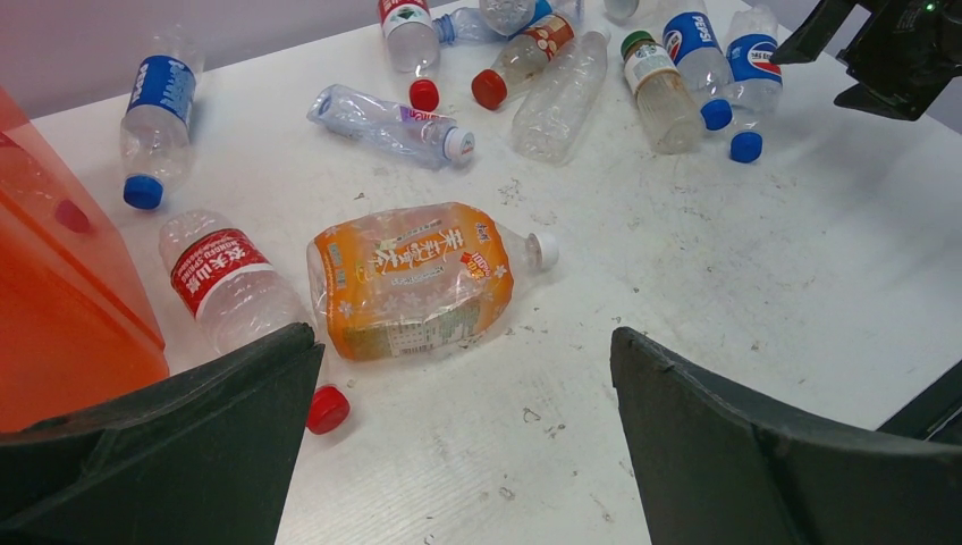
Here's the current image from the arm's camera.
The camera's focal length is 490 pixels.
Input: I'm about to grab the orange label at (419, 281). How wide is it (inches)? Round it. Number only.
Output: 5
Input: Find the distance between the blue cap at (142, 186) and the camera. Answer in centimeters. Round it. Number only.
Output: 45
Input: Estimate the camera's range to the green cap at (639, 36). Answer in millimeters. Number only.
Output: 583
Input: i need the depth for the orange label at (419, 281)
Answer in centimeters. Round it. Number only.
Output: 37
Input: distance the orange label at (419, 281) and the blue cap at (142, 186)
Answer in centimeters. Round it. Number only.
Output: 29
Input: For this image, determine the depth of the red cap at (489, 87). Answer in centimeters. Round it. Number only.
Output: 55
